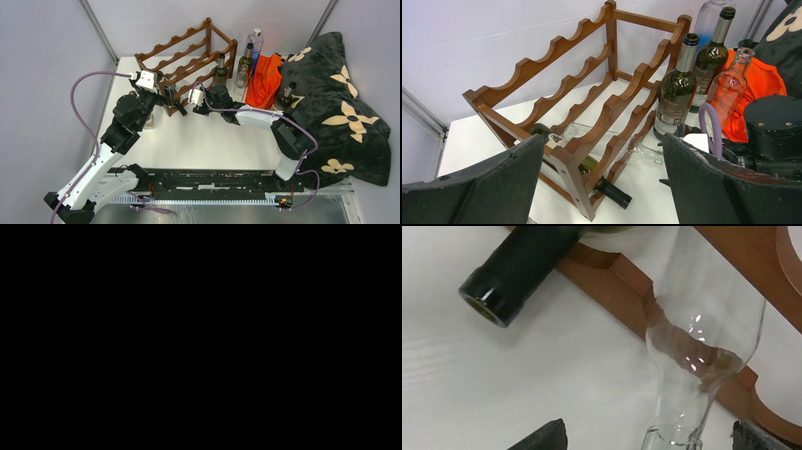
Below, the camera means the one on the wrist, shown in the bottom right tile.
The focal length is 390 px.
- the dark green bottle near (543, 240) horizontal offset from tool tip (centimetres): left 6
- the dark green bottle near (543, 240) camera distance (centimetres): 20
